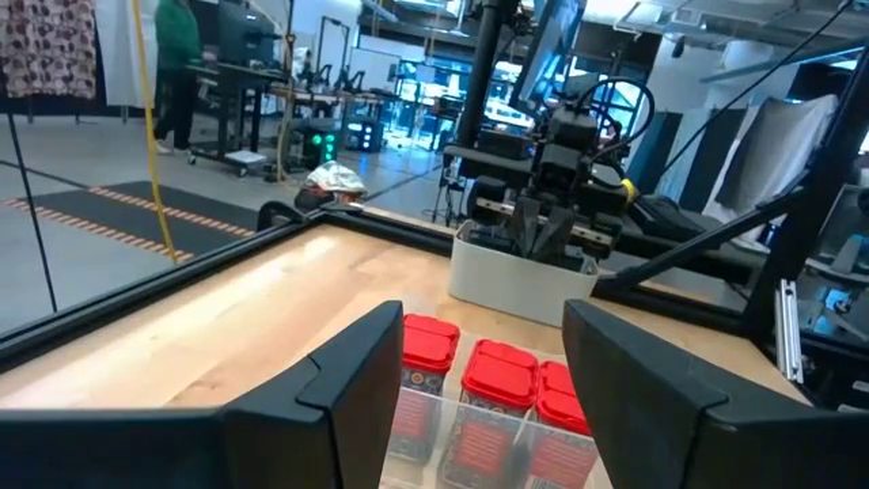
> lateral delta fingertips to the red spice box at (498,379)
Looks like 1 inch to the right.
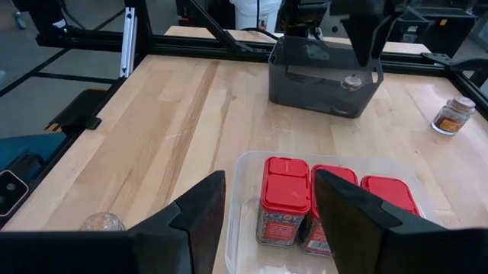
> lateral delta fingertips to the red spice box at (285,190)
Looks like 1 inch to the right.
